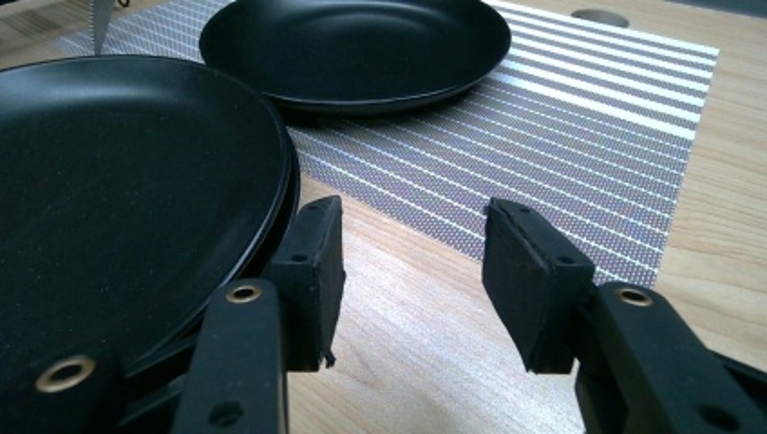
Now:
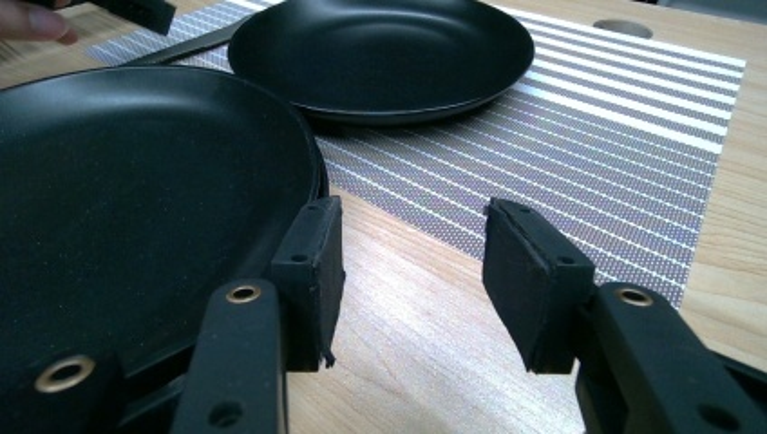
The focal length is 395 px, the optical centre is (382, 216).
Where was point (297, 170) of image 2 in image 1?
[267, 161]
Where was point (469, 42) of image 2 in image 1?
[447, 32]
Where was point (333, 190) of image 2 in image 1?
[307, 181]
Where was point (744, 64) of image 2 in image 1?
[717, 52]
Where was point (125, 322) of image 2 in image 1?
[88, 319]
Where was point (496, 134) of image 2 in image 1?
[473, 123]
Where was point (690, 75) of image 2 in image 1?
[665, 63]
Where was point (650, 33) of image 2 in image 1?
[626, 22]
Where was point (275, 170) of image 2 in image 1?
[246, 161]
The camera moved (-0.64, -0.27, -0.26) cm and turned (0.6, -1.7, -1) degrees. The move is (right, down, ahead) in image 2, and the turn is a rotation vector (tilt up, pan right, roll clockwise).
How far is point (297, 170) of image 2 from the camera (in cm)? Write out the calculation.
Match in image 1: (267, 161)
Lens distortion: small
With the camera's turn undone = (267, 161) rotated by (-0.6, 1.7, 1) degrees = (281, 164)
Parallax in x = 281 - 297 = -16 px
Pixels from centre = 281 - 382 = -101 px
Depth = (focal length * move right - pixels from centre * move ahead) / parallax = (395 * (-0.64) - (-101) * (-0.26)) / (-16) = (-252.8 - 26.26) / (-16) = -279.06 / (-16) = 17.4 cm
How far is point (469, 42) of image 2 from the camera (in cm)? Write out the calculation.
Match in image 1: (447, 32)
Lens distortion: small
With the camera's turn undone = (447, 32) rotated by (-0.6, 1.7, 1) degrees = (462, 37)
Parallax in x = 462 - 469 = -7 px, too small to triangulate
Depth by eye ≈ 30.7 cm
